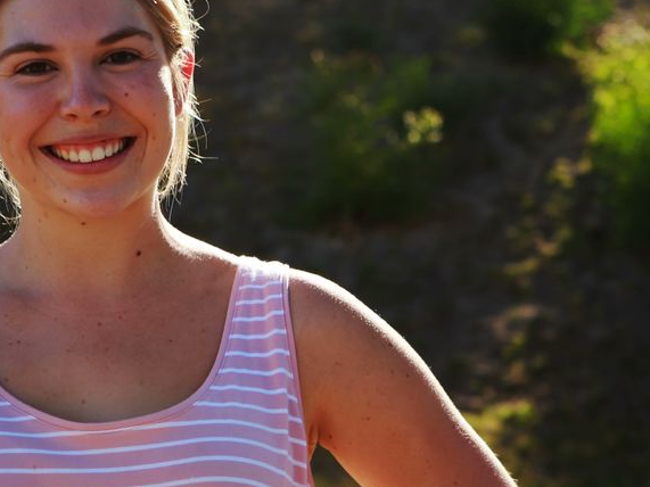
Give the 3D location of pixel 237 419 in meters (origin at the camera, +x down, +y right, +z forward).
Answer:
(0.21, -0.11, 1.80)

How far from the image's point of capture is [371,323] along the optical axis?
1.88 meters

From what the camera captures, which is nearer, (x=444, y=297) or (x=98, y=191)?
(x=98, y=191)

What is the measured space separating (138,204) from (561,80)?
9.01 m

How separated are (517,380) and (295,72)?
3707 millimetres

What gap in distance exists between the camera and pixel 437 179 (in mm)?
9641

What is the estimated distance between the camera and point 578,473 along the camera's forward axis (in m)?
7.09

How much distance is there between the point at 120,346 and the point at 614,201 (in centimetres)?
742

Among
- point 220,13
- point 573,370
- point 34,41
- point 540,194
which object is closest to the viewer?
point 34,41

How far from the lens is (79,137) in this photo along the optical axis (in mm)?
1838

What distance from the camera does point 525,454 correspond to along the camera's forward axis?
7.26m

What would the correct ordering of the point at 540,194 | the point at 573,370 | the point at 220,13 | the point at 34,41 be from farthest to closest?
the point at 220,13, the point at 540,194, the point at 573,370, the point at 34,41

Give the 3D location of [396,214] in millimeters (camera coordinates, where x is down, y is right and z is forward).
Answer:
(-182, 448, 9249)

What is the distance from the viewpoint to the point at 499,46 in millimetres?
10951

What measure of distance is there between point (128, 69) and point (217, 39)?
31.4 ft

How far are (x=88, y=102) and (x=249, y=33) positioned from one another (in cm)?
964

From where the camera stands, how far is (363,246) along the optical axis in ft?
29.8

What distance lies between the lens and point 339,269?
886 centimetres

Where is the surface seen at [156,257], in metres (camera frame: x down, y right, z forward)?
(0.02, -0.22, 1.96)

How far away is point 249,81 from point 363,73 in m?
0.94

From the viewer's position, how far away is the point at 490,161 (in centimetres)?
983

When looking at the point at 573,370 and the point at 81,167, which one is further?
the point at 573,370

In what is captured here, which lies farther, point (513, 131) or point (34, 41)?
point (513, 131)
